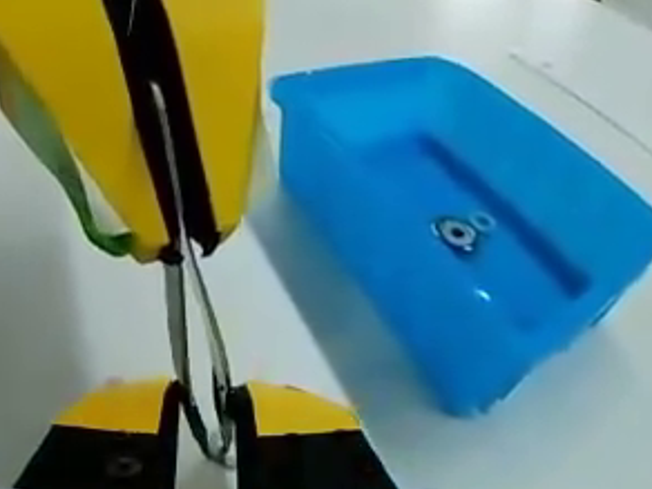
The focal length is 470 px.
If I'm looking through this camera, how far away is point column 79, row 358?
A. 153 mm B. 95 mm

A

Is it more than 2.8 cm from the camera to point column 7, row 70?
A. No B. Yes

B

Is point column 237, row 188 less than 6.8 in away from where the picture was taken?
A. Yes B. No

A

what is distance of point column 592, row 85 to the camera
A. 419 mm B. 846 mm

A

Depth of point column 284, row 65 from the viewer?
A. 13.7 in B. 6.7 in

A

